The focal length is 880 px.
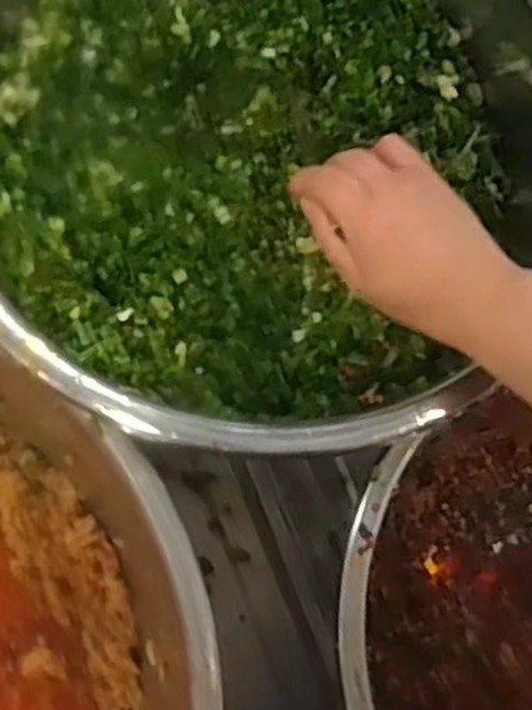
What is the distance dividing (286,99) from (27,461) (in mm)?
311

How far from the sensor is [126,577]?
506mm

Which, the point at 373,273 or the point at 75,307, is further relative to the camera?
the point at 75,307

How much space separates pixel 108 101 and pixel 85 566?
318 mm

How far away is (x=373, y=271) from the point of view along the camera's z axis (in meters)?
0.429

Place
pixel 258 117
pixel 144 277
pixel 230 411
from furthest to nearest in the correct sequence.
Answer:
pixel 258 117 → pixel 144 277 → pixel 230 411

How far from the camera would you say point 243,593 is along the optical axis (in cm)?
58.1

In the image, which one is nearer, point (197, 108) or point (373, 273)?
point (373, 273)

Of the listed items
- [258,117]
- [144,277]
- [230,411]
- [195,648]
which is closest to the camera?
[195,648]

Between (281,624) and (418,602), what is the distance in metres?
0.088

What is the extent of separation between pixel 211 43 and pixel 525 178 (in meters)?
0.243

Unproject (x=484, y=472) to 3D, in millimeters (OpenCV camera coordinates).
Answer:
(146, 79, 610)

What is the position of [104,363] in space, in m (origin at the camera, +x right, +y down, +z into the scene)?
(-0.093, 0.005, 0.501)

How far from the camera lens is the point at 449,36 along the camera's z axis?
1.959 ft

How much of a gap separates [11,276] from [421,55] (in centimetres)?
30.8

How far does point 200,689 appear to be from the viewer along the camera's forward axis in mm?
423

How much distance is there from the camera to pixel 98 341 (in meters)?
0.502

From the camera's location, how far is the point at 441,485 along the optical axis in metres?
0.608

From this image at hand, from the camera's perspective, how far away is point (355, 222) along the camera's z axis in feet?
1.386

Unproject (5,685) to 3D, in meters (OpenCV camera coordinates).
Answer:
(-0.153, 0.194, 0.504)

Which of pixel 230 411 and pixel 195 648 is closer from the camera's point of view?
pixel 195 648

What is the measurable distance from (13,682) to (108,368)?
0.194 m

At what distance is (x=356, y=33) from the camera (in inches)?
23.90
